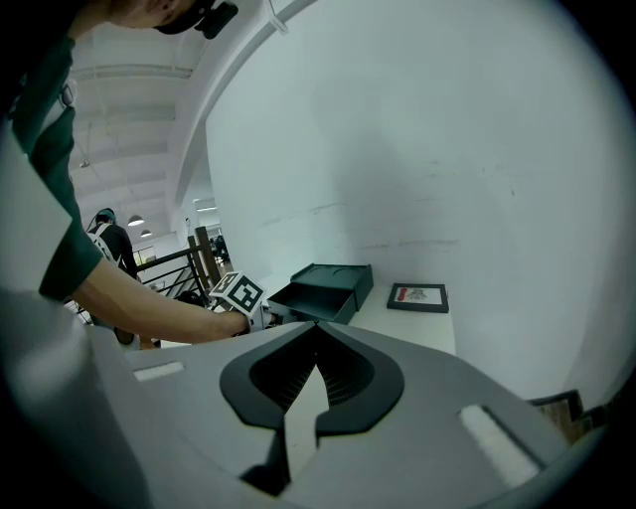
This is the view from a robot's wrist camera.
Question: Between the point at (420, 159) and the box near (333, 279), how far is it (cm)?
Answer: 41.5 centimeters

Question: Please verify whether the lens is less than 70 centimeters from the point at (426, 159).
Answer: yes

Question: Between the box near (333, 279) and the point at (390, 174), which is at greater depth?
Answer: the box near (333, 279)

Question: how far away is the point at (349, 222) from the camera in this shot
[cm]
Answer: 47.4 centimeters

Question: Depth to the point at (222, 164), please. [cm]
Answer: 83.8 centimeters

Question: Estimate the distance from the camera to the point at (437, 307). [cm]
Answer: 29.2 centimeters

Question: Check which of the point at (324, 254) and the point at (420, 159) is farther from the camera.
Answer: the point at (324, 254)

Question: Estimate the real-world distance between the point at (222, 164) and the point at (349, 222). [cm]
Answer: 97.9 centimeters

